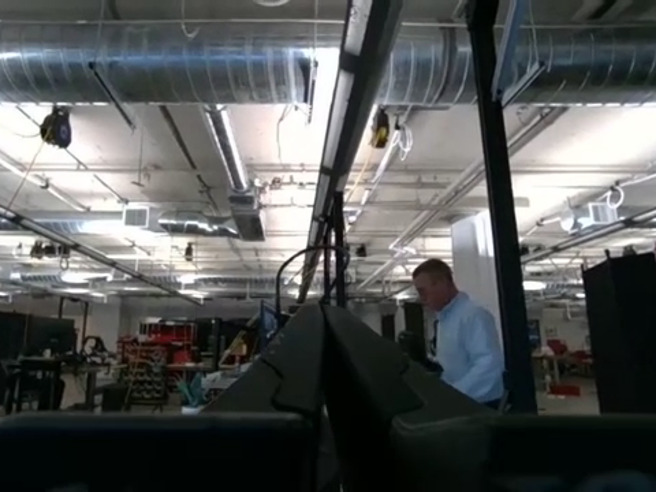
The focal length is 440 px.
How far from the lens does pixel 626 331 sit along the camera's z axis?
99.99 inches

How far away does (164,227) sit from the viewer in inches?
204.07

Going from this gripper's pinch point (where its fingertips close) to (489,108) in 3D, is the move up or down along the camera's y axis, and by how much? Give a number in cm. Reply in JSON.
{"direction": "up", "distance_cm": 29.8}

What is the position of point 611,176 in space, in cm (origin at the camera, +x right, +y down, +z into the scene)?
(276.7, -67.7, 457.8)

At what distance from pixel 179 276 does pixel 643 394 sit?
4891mm

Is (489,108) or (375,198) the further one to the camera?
(375,198)

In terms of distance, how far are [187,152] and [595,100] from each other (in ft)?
10.363

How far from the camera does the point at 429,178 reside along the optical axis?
461.4 cm

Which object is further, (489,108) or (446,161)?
(446,161)

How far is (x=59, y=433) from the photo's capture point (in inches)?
1.25

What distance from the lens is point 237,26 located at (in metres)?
2.411

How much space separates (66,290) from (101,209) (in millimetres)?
1292

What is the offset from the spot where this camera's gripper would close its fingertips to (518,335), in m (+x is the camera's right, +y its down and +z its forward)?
(0.332, 0.137, 0.695)

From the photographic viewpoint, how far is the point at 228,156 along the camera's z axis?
3.718 meters

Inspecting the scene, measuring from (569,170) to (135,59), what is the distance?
12.926ft

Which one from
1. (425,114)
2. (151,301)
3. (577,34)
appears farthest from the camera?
(151,301)

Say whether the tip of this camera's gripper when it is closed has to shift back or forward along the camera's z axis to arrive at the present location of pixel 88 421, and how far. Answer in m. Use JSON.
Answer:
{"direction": "back", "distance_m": 0.078}

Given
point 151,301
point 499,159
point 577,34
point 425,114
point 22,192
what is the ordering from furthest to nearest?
point 151,301, point 22,192, point 425,114, point 577,34, point 499,159

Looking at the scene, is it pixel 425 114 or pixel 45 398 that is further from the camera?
pixel 45 398

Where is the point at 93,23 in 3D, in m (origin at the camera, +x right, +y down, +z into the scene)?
(-1.312, -1.246, 2.362)

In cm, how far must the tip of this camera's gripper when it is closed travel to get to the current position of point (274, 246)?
580.7

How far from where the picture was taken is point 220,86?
99.36 inches

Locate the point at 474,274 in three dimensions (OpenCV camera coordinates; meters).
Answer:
(1.647, 0.318, 5.167)

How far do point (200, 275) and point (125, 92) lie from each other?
3.503 meters

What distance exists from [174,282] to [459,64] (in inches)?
175.18

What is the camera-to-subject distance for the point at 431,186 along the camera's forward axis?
4714 mm

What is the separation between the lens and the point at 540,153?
4.109 meters
